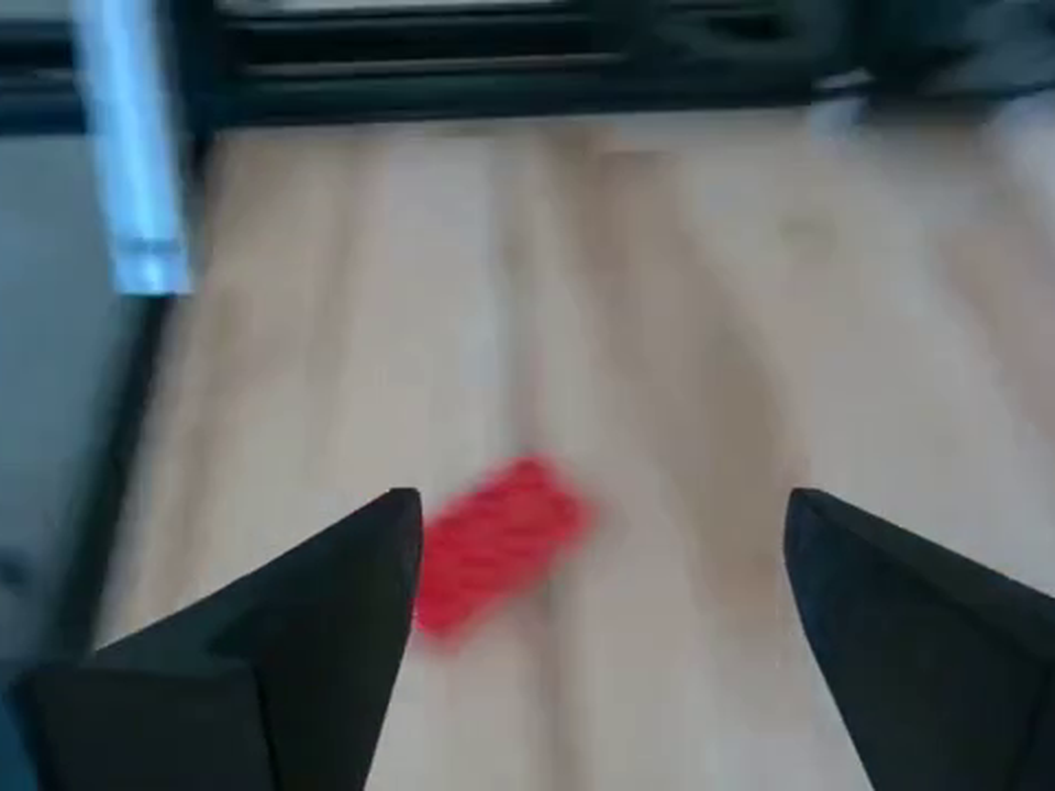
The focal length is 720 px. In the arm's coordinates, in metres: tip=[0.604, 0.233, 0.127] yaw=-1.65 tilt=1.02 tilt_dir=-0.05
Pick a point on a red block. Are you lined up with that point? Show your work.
Red block: at (508, 526)
Where the gripper would land if it went straight down: (593, 709)
Offset right in the image ≈ -0.024 m
Offset up in the image ≈ 0.052 m
Image right, in the arm's axes = (cos(yaw), sin(yaw)) = (cos(-1.65), sin(-1.65)) = (-0.079, -0.997)
Image up, in the arm's axes = (-sin(yaw), cos(yaw)) = (0.997, -0.079)
Move = offset right × image right + offset up × image up = -0.024 × (-0.079, -0.997) + 0.052 × (0.997, -0.079) = (0.054, 0.020) m
Goal = tip + move = (0.604, 0.233) + (0.054, 0.020) = (0.658, 0.253) m
Length of the move = √(0.054² + 0.020²) = 0.058 m
Lined up (within 0.02 m)? 0.058 ≥ 0.02, so no
